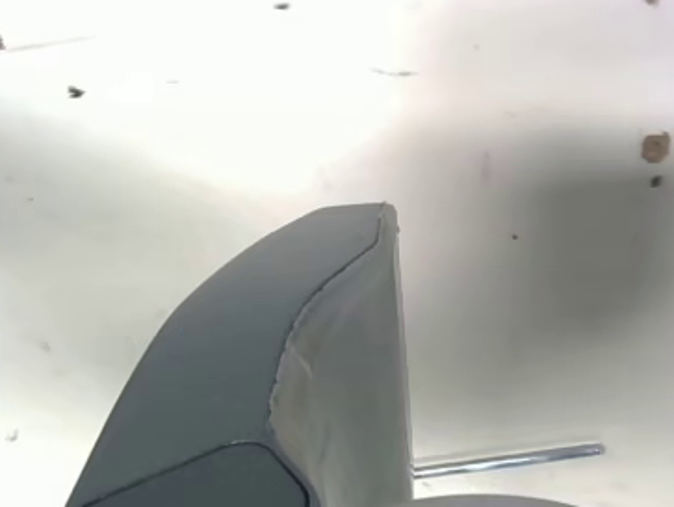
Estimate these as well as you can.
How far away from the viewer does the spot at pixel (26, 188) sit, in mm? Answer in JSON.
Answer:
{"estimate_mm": 313}
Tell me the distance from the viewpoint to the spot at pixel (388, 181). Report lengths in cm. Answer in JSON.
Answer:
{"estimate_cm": 28.9}
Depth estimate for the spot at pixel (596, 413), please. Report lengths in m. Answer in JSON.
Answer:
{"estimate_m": 0.338}
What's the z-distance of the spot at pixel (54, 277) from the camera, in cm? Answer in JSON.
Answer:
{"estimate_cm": 33.7}
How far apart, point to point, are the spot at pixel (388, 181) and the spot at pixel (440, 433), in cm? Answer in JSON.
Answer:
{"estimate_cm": 14.2}
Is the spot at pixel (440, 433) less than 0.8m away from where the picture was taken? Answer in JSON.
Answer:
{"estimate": true}
